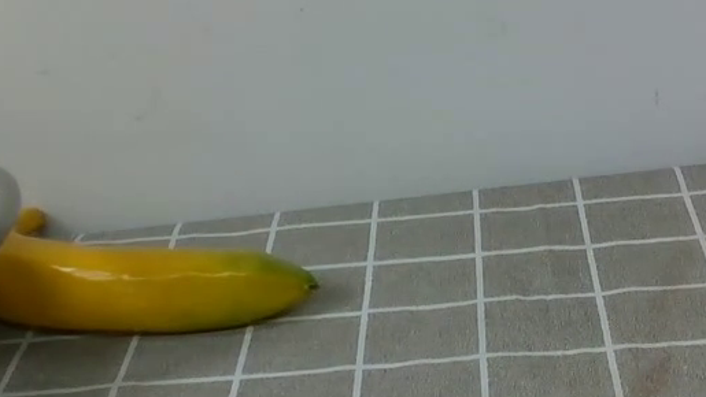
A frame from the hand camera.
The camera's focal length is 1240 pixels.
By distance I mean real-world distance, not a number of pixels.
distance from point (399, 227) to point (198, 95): 10.9 centimeters
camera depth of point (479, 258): 53.1 centimeters
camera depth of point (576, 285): 49.5 centimeters
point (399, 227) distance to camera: 56.9 centimeters
